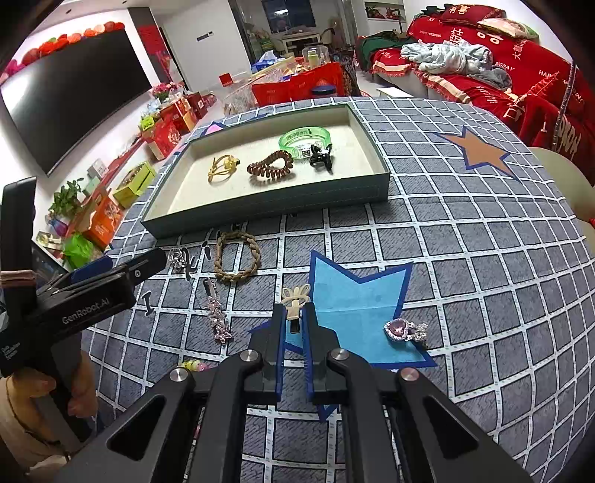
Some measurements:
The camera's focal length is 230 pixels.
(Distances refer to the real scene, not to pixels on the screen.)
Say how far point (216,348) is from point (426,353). roughly 160mm
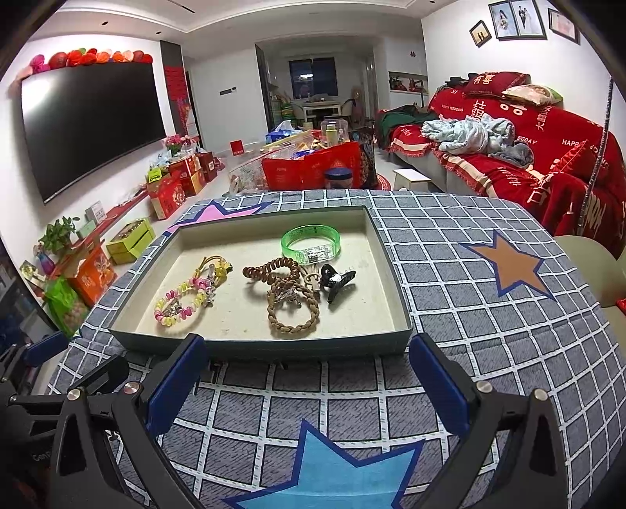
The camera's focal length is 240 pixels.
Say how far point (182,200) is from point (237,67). roughly 3263mm
